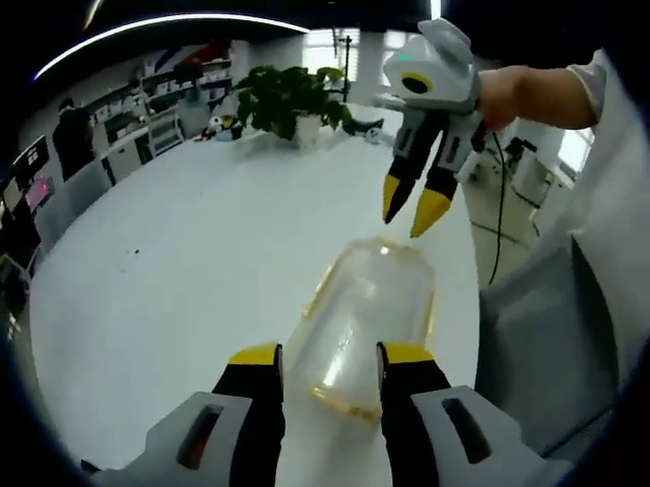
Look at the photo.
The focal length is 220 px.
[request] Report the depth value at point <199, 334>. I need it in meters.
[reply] ~0.217 metres
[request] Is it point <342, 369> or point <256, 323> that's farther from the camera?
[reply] point <256, 323>
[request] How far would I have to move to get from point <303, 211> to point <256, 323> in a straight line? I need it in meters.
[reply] ~0.228 metres
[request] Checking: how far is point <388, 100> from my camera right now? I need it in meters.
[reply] ~2.771 metres
